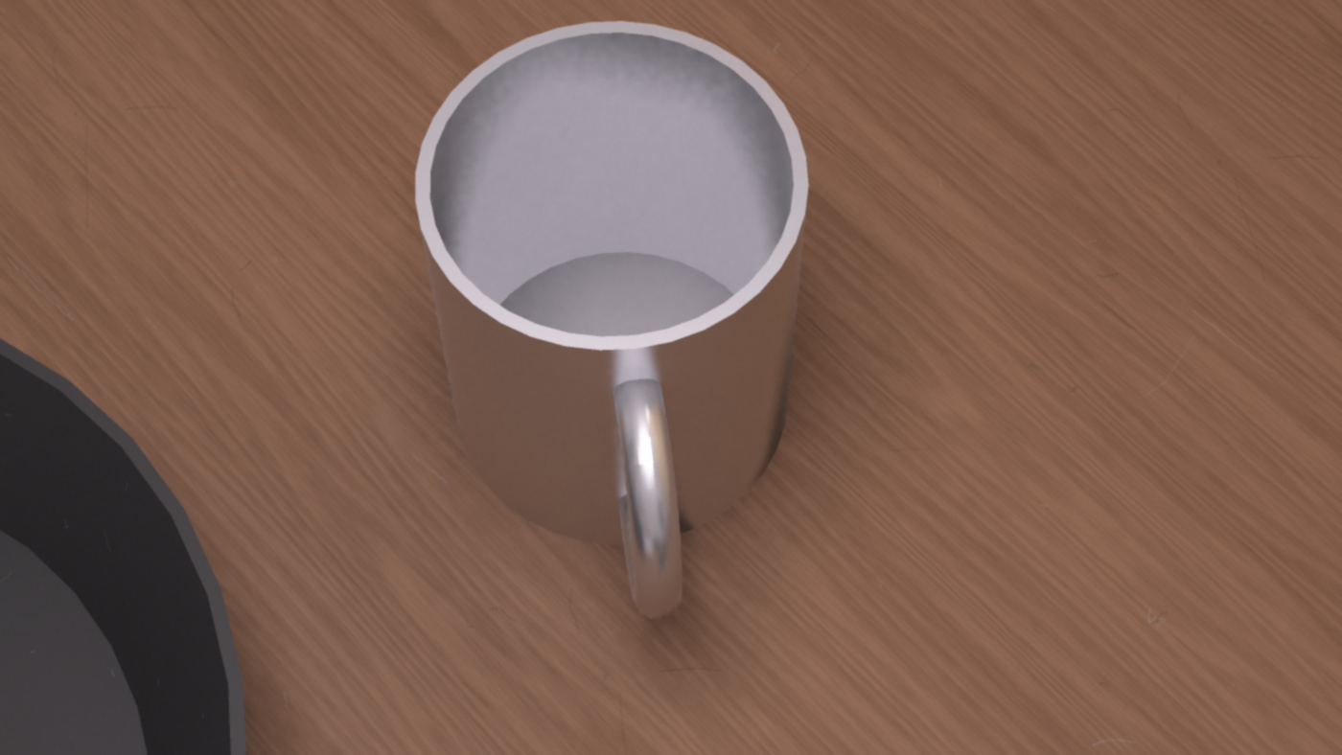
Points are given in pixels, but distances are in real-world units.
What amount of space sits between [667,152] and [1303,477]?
0.551ft

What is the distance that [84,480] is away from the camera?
489 millimetres

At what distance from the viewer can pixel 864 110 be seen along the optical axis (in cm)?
57.5

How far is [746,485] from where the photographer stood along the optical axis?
1.701 ft

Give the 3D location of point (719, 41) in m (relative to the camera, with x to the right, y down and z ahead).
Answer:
(0.013, -0.088, 0.586)

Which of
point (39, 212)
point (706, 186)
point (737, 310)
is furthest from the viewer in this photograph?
point (39, 212)

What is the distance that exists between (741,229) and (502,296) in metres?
0.06

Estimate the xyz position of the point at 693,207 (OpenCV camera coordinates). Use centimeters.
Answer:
(0.5, -4.0, 52.4)

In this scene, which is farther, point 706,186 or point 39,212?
point 39,212

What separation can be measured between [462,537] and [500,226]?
7.3 cm

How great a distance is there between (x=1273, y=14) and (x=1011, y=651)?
19.8 cm

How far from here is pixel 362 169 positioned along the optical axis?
0.57 m

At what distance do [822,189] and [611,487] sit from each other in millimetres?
115

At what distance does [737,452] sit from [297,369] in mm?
114

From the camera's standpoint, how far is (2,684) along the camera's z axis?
495 mm

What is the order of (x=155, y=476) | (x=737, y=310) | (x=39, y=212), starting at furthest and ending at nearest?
(x=39, y=212) → (x=155, y=476) → (x=737, y=310)

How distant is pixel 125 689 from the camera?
0.49m

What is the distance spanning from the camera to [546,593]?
20.12 inches

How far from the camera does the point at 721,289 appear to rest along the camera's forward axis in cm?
54.5

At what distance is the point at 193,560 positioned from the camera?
46.4 centimetres

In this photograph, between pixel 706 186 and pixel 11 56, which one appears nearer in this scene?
pixel 706 186

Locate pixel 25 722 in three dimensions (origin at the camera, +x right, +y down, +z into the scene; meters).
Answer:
(-0.142, 0.076, 0.490)
